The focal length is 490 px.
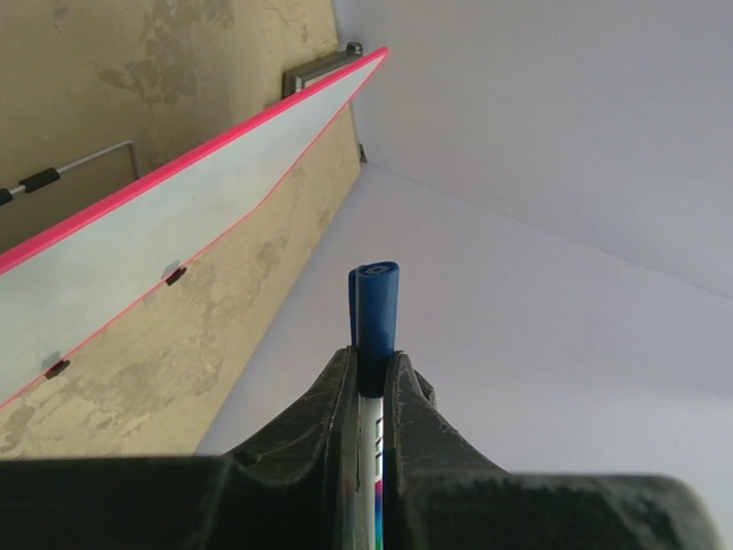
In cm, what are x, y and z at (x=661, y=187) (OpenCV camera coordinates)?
(44.7, -13.3, 71.3)

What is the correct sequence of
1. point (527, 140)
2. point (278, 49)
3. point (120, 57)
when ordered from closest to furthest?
1. point (120, 57)
2. point (278, 49)
3. point (527, 140)

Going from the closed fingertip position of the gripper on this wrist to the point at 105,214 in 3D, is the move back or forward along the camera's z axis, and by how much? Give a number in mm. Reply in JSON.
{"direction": "forward", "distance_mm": 86}

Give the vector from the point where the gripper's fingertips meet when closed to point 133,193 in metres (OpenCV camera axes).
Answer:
(-0.114, -0.065, 0.096)

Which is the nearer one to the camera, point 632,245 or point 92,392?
point 92,392

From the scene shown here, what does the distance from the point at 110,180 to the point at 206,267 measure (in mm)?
215

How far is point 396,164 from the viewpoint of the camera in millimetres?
1015

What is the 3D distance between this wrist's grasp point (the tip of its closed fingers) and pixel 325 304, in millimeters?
806

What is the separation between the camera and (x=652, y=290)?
885 mm

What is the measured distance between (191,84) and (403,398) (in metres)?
0.50

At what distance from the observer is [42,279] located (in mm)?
241

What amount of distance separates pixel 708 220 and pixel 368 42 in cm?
59.4

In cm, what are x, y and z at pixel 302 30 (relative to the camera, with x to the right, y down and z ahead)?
(-8.2, -31.8, 64.7)

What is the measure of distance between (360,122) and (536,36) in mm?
408

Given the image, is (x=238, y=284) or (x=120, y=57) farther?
(x=238, y=284)

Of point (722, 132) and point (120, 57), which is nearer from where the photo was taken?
point (120, 57)

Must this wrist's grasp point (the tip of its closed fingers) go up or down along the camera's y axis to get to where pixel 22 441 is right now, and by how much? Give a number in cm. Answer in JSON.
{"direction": "down", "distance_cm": 13.7}

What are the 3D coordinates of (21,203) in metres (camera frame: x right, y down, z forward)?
(-0.267, -0.056, 0.399)

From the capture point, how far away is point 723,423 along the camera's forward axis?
2.560 ft

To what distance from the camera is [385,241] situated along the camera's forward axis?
3.253ft

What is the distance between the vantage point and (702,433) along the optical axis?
0.78 m

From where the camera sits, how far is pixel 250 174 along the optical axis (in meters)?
0.44

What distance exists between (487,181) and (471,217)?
99 millimetres

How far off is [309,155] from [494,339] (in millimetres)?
457

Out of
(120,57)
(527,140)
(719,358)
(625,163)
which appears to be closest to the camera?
(120,57)

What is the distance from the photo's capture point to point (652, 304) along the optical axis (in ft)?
2.87

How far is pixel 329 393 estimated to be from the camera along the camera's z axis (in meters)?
0.11
